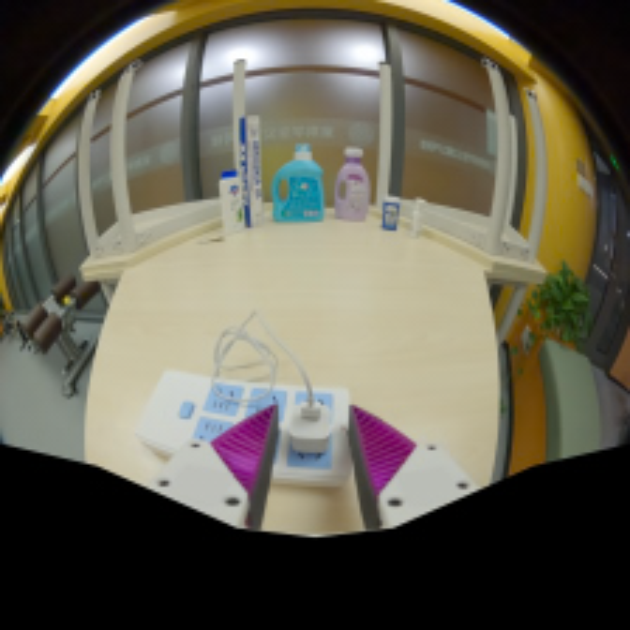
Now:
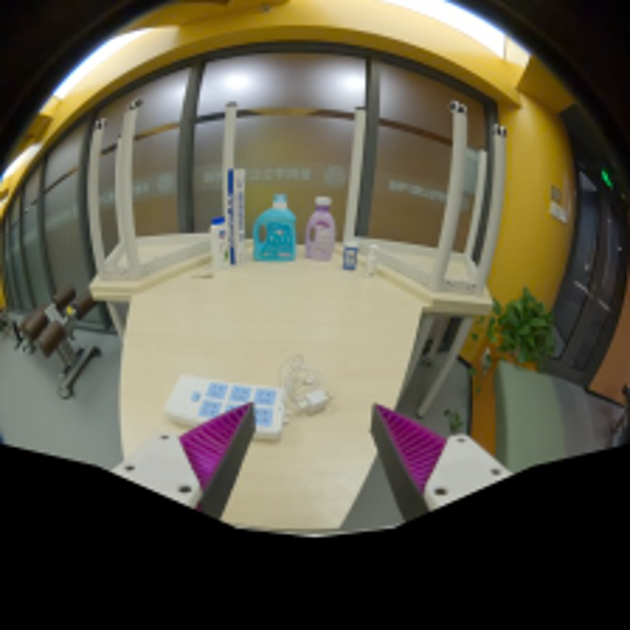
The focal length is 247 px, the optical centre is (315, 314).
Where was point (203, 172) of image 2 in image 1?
[210, 136]
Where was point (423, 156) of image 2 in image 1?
[452, 116]
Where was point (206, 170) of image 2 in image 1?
[214, 133]
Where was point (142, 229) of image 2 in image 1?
[143, 203]
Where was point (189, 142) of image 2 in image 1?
[194, 107]
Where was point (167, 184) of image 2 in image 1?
[170, 153]
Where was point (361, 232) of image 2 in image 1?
[395, 191]
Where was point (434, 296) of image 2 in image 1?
[494, 259]
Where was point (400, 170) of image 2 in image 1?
[431, 129]
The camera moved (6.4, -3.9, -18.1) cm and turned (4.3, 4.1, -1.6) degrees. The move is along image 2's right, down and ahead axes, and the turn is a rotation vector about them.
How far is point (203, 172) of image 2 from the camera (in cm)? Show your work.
In image 1: (210, 136)
Lens distortion: too large to triangulate
Depth by eye ≈ 108.9 cm
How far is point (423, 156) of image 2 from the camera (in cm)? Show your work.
In image 1: (452, 116)
Lens distortion: too large to triangulate
Depth by eye ≈ 106.6 cm
